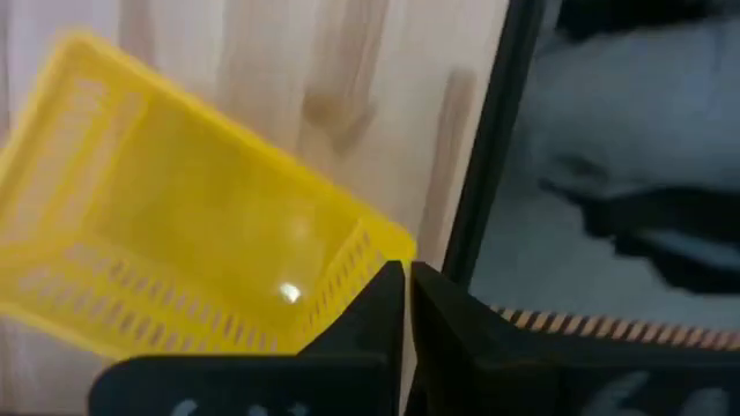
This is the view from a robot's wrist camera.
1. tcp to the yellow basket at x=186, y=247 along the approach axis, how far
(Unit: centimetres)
Around 9.6 centimetres to go.
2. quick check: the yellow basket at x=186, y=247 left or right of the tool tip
Left, no doubt.
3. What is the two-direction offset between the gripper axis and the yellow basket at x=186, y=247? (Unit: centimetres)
Shift 11.7 centimetres left and 3.7 centimetres down.
